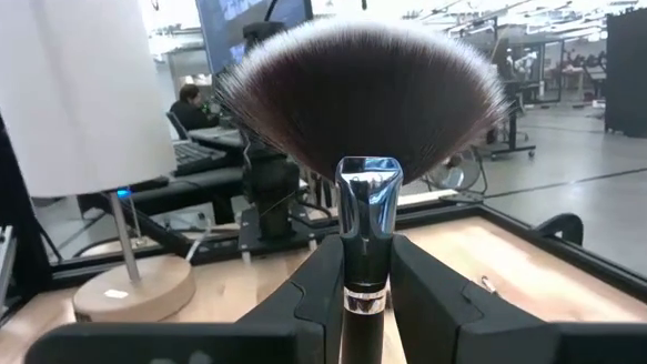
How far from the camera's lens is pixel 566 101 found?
4.655 metres

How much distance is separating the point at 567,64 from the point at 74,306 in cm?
568.7

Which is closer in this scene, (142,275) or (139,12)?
(139,12)

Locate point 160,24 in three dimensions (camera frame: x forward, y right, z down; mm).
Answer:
(3851, -1726, -1662)

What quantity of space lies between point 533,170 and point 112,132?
4212 mm

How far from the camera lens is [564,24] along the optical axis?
4520mm

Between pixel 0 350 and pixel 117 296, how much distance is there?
0.131m

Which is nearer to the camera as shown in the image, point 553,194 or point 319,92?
point 319,92

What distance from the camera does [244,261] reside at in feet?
1.847

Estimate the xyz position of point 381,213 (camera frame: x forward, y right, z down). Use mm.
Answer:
(99, 16, 9)

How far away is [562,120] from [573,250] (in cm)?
532.4

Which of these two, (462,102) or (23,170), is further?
(23,170)

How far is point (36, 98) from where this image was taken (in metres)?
0.349

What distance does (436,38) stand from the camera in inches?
3.75

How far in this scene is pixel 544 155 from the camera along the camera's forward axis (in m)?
4.288

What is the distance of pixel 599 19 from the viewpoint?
441.7 centimetres

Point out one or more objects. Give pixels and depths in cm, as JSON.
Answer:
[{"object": "fan brush", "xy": [364, 90], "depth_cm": 10.0}]

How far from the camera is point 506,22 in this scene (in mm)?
4602
